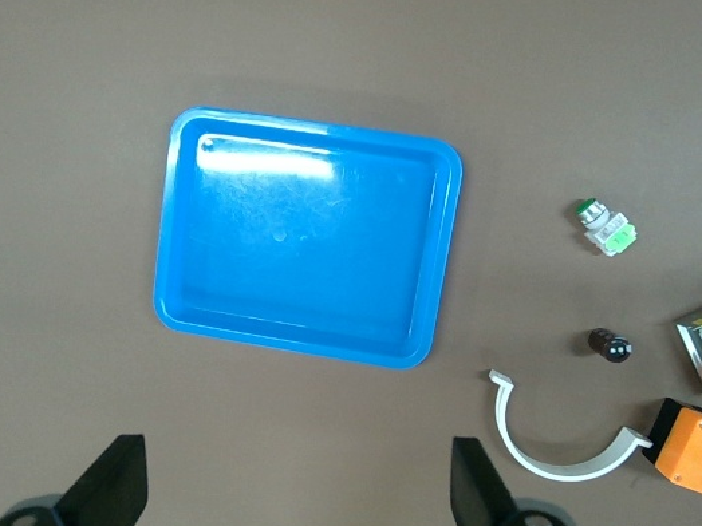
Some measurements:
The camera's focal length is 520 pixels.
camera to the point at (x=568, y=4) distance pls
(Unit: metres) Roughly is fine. Approximately 0.58 metres.
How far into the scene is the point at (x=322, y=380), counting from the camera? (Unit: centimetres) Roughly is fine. Approximately 64 centimetres.
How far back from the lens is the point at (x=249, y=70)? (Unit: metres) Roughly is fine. Somewhere near 0.60 metres.
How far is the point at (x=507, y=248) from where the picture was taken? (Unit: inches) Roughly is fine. Estimated at 24 inches.
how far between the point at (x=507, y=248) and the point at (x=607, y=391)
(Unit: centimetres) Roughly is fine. roughly 21 centimetres
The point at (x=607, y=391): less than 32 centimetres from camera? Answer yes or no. No
